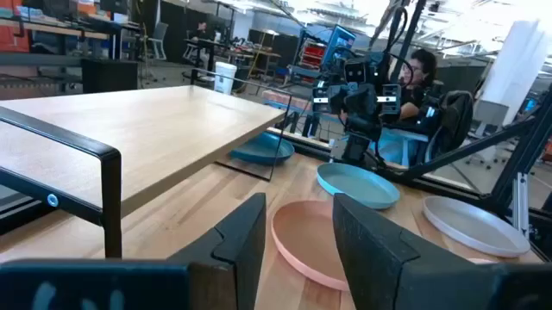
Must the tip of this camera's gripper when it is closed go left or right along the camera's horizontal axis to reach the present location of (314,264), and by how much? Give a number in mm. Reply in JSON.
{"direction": "right", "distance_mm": 38}

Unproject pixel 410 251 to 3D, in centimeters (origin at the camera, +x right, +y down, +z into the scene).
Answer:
(3.0, 2.1, 6.3)

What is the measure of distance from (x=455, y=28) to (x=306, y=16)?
2.179 m

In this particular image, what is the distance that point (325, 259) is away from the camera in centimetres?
37.8

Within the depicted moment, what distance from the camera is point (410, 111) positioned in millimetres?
1534

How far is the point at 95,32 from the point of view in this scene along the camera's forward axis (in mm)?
3242

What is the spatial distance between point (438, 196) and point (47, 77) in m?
4.097

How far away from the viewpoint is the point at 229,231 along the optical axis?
7.2 centimetres

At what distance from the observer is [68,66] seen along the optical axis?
123.80 inches

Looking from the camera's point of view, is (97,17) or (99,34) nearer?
(99,34)

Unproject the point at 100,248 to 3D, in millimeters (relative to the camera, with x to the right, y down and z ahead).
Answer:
(-199, 102, 311)

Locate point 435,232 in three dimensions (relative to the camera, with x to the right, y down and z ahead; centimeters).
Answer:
(29.8, 14.2, 52.1)

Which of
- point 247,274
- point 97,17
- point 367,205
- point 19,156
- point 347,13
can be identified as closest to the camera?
point 247,274

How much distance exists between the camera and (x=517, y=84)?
3008mm

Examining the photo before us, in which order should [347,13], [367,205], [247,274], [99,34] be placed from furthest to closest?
[347,13]
[99,34]
[367,205]
[247,274]

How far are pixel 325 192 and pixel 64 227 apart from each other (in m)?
0.434

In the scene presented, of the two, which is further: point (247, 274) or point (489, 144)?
point (489, 144)

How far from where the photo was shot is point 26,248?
28.9cm

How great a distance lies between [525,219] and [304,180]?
495 millimetres

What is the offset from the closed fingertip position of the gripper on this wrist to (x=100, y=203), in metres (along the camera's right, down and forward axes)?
(-0.104, 0.005, 0.037)

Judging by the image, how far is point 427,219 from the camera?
1.850 feet

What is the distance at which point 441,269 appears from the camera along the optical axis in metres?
0.049

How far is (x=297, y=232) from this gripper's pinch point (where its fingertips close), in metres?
0.328

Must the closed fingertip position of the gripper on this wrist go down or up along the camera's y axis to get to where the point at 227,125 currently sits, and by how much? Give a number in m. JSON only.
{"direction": "up", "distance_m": 0.059}

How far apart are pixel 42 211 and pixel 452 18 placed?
4.940 meters

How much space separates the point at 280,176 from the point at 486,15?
4.480 meters

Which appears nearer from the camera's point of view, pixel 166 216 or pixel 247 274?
pixel 247 274
